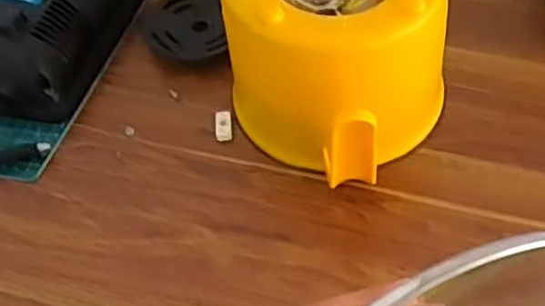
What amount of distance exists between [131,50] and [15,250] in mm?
205

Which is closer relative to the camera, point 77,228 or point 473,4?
point 77,228

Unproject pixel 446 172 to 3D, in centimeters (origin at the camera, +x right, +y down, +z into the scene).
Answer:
(13.2, 1.5, 48.6)

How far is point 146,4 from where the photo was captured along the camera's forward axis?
62.5 centimetres

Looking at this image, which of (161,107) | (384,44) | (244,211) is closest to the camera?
(384,44)

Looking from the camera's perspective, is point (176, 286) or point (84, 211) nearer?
point (176, 286)

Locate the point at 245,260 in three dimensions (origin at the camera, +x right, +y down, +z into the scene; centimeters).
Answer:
(-1.8, 7.4, 45.3)

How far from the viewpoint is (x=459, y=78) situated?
1.790 ft

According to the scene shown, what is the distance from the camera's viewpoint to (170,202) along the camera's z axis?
49.2cm

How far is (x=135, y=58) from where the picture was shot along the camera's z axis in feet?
1.950

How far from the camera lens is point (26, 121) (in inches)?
21.63

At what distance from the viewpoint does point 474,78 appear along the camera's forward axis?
1.790 ft

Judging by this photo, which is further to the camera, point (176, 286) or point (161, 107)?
point (161, 107)

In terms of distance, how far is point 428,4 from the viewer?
1.388ft

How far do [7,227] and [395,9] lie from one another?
0.307 m

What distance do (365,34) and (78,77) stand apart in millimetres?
262

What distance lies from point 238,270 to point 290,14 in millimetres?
171

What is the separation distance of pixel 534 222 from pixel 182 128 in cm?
28.0

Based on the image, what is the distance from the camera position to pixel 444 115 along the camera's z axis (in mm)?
520

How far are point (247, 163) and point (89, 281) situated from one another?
0.456ft

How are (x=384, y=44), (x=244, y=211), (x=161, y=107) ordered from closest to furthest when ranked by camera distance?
(x=384, y=44) < (x=244, y=211) < (x=161, y=107)

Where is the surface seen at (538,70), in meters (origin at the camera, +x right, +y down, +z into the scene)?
(0.229, -0.072, 0.548)

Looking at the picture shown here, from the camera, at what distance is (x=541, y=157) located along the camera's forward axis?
19.18 inches
